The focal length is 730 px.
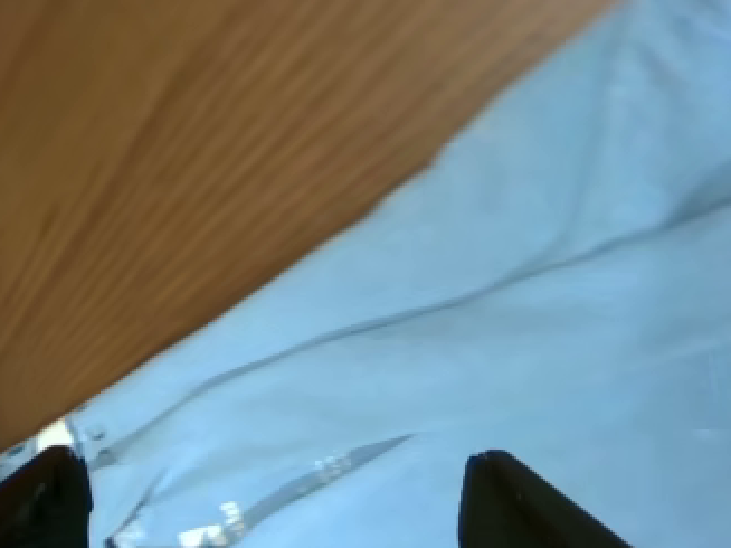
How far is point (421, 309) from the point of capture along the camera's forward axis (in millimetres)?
299

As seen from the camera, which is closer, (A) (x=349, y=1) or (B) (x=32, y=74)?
(A) (x=349, y=1)

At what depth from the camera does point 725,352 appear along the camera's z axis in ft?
0.79

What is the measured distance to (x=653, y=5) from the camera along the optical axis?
20.3cm

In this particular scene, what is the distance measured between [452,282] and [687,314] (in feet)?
0.27

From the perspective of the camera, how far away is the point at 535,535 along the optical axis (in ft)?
0.25

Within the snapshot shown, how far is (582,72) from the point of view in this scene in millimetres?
242

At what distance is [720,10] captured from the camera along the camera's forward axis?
20.2 centimetres

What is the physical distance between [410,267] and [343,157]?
0.176ft

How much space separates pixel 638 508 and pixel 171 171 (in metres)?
0.25

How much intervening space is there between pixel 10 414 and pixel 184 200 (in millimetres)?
277

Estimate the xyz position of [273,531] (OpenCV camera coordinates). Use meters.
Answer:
(-0.047, 0.129, 0.373)

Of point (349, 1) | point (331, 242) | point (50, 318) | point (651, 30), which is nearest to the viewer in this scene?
point (651, 30)

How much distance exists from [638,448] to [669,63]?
0.426 feet

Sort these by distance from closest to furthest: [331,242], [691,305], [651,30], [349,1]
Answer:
[651,30] < [691,305] < [349,1] < [331,242]

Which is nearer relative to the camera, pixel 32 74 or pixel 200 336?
pixel 200 336

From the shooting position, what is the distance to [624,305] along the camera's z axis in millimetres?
255

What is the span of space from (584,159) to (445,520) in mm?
162

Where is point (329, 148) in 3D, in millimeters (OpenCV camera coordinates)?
(-16, -53, 306)

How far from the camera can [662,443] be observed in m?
0.26

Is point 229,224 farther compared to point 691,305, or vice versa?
point 229,224

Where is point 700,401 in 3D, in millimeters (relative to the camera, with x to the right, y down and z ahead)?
(105, 40, 249)

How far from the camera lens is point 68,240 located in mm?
430
